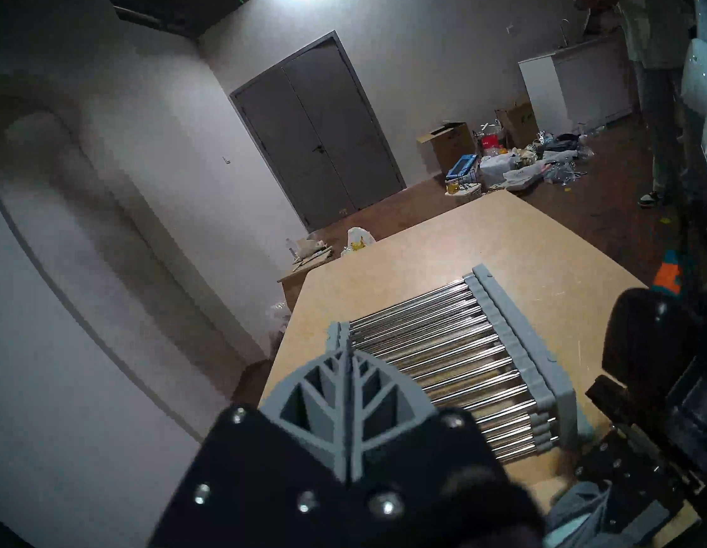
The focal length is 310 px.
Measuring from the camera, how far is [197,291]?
75.17 inches

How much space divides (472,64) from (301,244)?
311.0 centimetres

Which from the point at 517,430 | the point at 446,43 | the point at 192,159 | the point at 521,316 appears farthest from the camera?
the point at 446,43

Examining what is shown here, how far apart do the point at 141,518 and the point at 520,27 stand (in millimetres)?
5269

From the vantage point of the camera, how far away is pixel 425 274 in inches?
24.02

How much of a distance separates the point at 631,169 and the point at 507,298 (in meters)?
2.552

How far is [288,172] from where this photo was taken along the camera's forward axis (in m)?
4.162

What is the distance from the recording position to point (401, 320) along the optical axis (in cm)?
38.5

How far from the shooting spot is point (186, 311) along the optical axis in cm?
188.0

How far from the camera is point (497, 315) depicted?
0.315 metres

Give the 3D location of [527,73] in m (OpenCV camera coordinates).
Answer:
(1.978, -2.269, 3.053)

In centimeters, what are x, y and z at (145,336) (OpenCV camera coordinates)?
(-111.5, 33.8, 153.1)

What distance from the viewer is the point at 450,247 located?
65.2 centimetres

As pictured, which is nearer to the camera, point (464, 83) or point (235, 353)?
point (235, 353)

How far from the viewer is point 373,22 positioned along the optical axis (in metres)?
3.244

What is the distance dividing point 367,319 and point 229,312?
1775 millimetres

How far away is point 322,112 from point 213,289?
2.901 m

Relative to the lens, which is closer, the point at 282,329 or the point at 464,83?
the point at 282,329

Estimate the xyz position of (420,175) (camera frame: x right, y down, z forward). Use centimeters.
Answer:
(90.5, -133.2, 404.8)

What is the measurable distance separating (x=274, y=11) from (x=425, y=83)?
206.7 cm

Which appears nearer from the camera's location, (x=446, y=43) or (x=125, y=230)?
(x=125, y=230)

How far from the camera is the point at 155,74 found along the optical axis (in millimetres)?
2484

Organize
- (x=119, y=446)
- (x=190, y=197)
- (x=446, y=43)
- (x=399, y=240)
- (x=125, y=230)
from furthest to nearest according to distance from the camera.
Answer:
(x=446, y=43) > (x=190, y=197) > (x=125, y=230) > (x=119, y=446) > (x=399, y=240)
